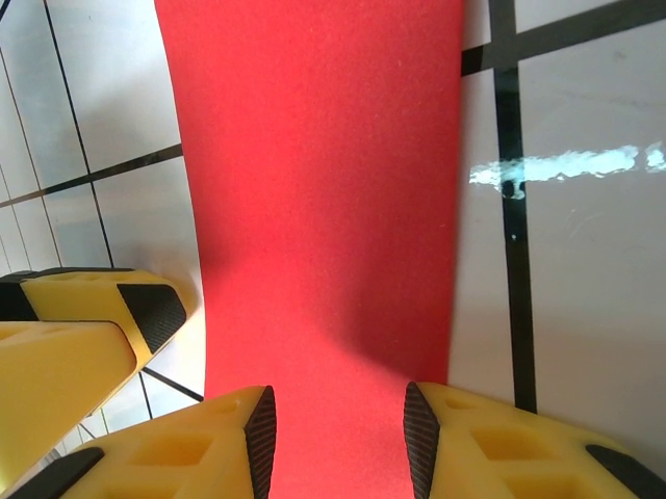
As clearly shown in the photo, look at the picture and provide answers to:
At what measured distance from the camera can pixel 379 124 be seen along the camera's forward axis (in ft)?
0.27

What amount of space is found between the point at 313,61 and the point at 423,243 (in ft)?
0.15

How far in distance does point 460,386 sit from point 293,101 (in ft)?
0.24

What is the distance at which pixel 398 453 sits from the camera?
10.1 cm

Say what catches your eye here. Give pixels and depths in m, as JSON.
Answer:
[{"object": "paper", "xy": [323, 187], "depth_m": 0.096}]

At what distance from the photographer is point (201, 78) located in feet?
0.39

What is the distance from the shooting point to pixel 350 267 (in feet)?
0.32

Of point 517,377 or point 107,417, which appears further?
point 107,417

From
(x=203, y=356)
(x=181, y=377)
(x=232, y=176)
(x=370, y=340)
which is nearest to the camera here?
(x=370, y=340)

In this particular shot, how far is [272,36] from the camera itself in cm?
9.5

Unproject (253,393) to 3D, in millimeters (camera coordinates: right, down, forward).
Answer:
(-16, 29, 84)

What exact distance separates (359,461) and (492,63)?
0.10 metres

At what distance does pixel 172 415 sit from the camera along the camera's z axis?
7.5 centimetres

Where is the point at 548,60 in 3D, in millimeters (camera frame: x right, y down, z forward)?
(32, -29, 61)

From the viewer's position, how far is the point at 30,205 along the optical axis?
29.6 cm

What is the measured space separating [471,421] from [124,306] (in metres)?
0.13

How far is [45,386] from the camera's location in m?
0.10

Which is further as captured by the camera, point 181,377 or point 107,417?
point 107,417
